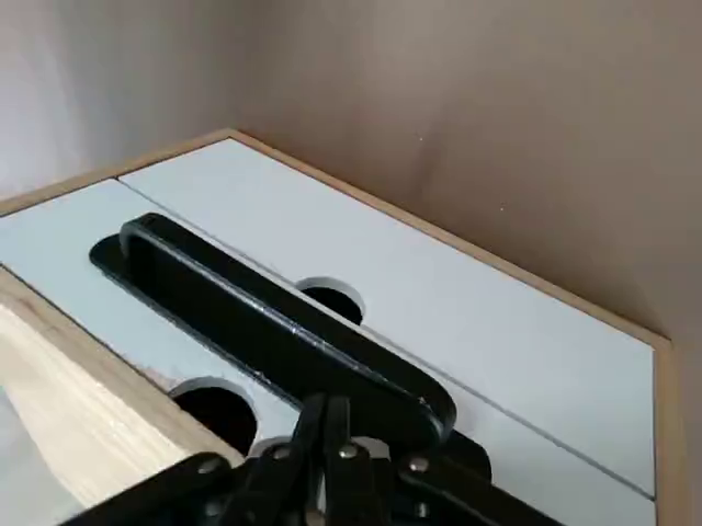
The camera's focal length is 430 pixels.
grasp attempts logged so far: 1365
Please determine how far apart the black handle at 285,328 and the spot at 439,275 are. Give it in m.
0.119 metres.

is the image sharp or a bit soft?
a bit soft

What's the difference between how far the surface at 54,72 is and how far the black handle at 285,328 is from the camera, in m?
0.281 metres.

How much is the distance from the surface at 145,300 to the surface at 544,164, in m?
0.219 metres.

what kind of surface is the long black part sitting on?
white panels with a wood border

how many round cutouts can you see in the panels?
two

Distance, the surface at 283,204 to the surface at 113,204, in m?
0.099 metres.

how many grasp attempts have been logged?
1365 grasp attempts have been logged so far.

